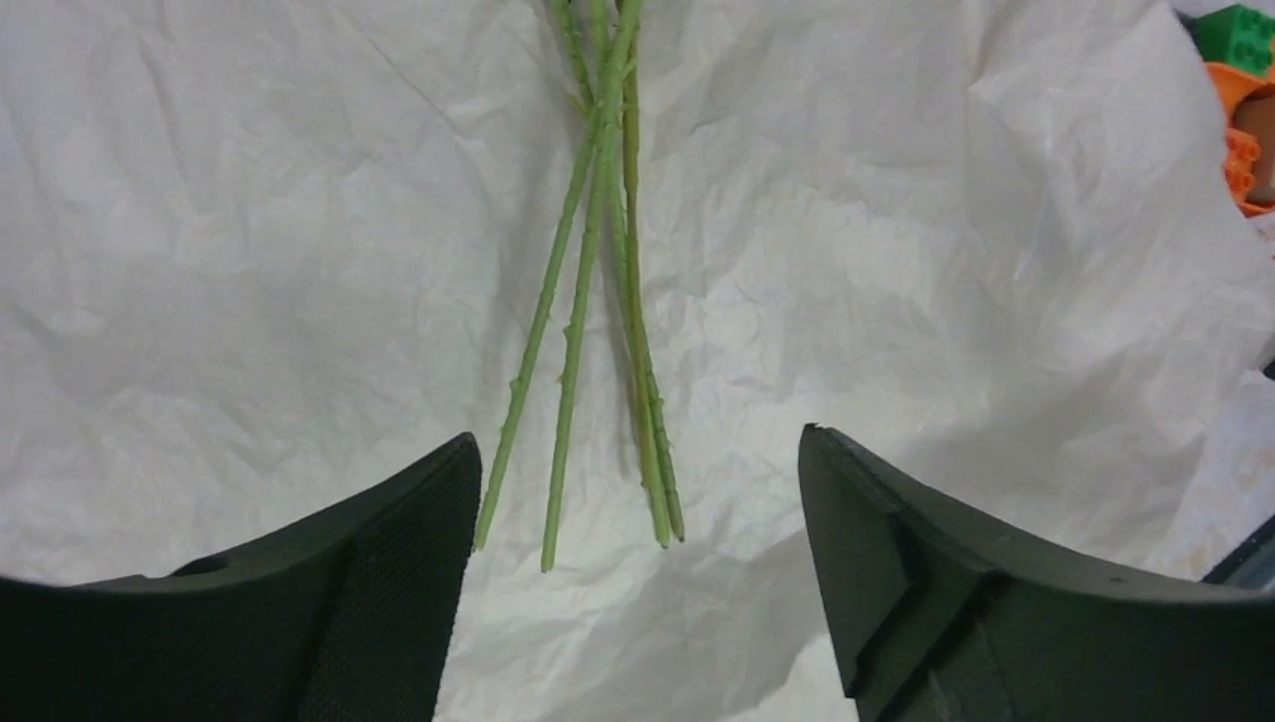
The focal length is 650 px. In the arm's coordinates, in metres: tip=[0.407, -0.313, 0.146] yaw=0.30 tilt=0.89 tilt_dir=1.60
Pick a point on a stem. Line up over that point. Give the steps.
Stem: pixel (603, 113)
Where the gripper would land: (555, 401)
Gap right in the picture ≈ 0.013 m
Gap up in the picture ≈ 0.108 m
Picture right, in the arm's axes = (cos(yaw), sin(yaw)) = (cos(0.30), sin(0.30)) = (0.955, 0.296)
Picture up, in the arm's axes = (-sin(yaw), cos(yaw)) = (-0.296, 0.955)
Move = gap right · picture right + gap up · picture up = 0.013 · (0.955, 0.296) + 0.108 · (-0.296, 0.955) = (-0.020, 0.107) m
Goal = tip + move = (0.407, -0.313) + (-0.020, 0.107) = (0.387, -0.206) m
Distance to move = √((-0.020)² + 0.107²) = 0.109 m
Lined up to begin with (within 0.02 m)? 0.109 ≥ 0.02, so no
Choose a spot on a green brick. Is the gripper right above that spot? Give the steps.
Green brick: pixel (1233, 33)
Where the gripper would land: (555, 401)
Gap right in the picture ≈ 0.345 m
Gap up in the picture ≈ 0.184 m
Picture right, in the arm's axes = (cos(yaw), sin(yaw)) = (cos(0.30), sin(0.30)) = (0.955, 0.296)
Picture up, in the arm's axes = (-sin(yaw), cos(yaw)) = (-0.296, 0.955)
Move = gap right · picture right + gap up · picture up = 0.345 · (0.955, 0.296) + 0.184 · (-0.296, 0.955) = (0.275, 0.278) m
Goal = tip + move = (0.407, -0.313) + (0.275, 0.278) = (0.682, -0.035) m
Distance to move = √(0.275² + 0.278²) = 0.391 m
Lined up (within 0.02 m)? 0.391 ≥ 0.02, so no
